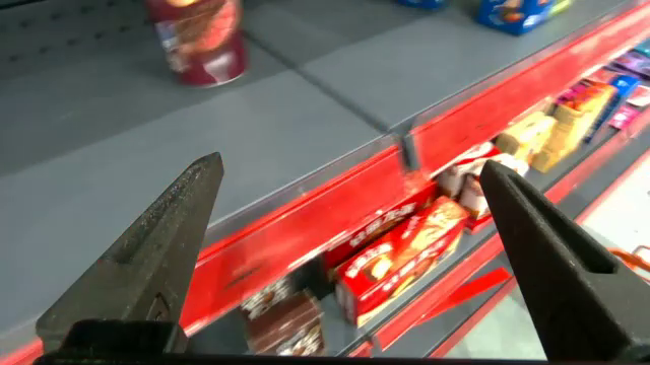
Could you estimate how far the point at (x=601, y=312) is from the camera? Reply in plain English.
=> About 0.069 m.
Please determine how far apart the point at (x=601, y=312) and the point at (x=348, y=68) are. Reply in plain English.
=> My estimate is 0.256 m.
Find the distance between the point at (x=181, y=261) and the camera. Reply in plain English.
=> Somewhere near 0.092 m.
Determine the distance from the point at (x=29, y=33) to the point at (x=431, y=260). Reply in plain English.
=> roughly 0.584 m
